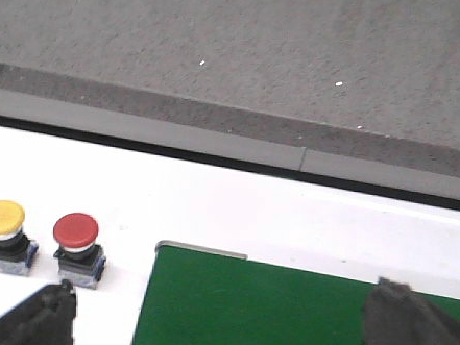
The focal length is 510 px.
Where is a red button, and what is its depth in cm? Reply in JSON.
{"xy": [75, 229], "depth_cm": 44.3}
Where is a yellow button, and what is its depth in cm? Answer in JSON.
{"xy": [1, 217], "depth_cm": 44.3}
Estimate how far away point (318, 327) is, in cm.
41.2
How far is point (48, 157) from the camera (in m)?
0.595
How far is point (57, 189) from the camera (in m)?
0.566
